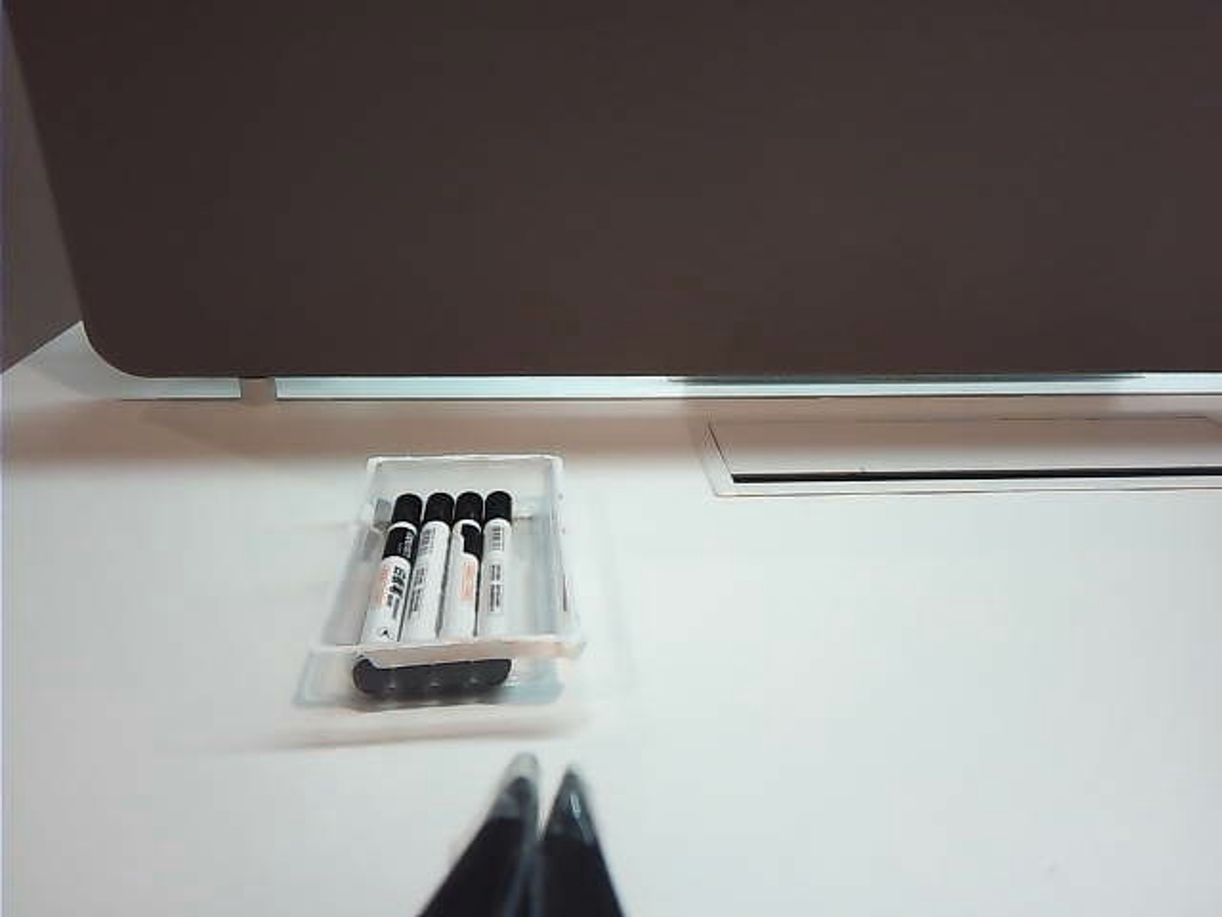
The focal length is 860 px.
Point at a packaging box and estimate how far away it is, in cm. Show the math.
Pixel: (552, 553)
Edges: (340, 581), (568, 581)
Span in pixels = 568 - 340 = 228 px
Actual span ~ 11.3 cm
Distance = focal length * actual span / span in pixels = 860 * 11.3 / 228 = 42.6 cm
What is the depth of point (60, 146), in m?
0.513
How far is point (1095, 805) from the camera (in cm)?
31.0
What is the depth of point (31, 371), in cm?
65.5
